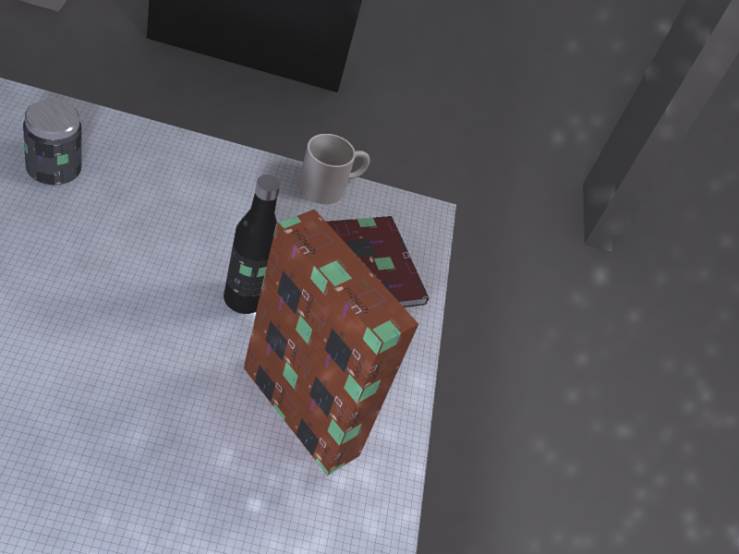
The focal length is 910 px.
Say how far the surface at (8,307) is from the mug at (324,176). The distance separating the surface at (8,307) and the mug at (324,176) is roughly 1.7 feet.
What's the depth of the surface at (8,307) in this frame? In camera coordinates, the surface at (8,307) has a depth of 4.0 feet.
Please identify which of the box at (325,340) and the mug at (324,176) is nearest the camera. In this photo, of the box at (325,340) and the mug at (324,176), the one closer to the camera is the box.
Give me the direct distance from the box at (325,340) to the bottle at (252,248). Straight-line distance, the box at (325,340) to the bottle at (252,248): 0.7 feet.
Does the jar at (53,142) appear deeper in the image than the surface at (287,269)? yes
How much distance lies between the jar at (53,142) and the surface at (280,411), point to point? The Euclidean distance from the jar at (53,142) to the surface at (280,411) measures 1.7 feet.
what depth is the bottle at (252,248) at The range from the camera to the bottle at (252,248) is 3.9 feet.
